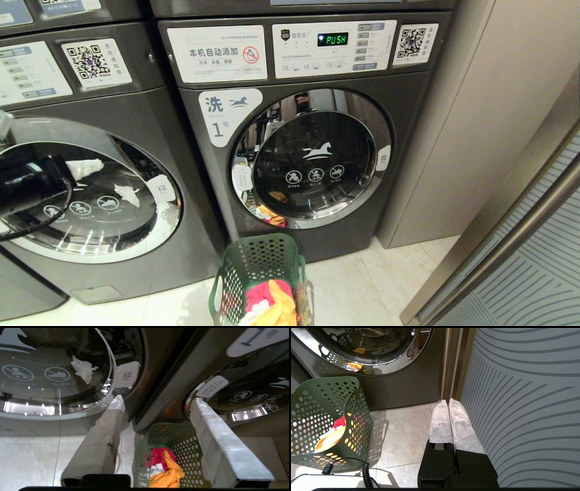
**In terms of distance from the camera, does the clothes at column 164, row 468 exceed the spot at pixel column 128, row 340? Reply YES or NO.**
YES

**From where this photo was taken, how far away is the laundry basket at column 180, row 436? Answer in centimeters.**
I'd estimate 80.2cm.

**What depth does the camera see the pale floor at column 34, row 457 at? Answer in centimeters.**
Around 73.9cm.

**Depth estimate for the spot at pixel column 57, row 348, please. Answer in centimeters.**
29.9cm or so.

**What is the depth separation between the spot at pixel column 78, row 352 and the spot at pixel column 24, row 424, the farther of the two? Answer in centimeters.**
Close to 26.4cm.

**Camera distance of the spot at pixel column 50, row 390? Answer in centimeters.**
Its depth is about 42.2cm.

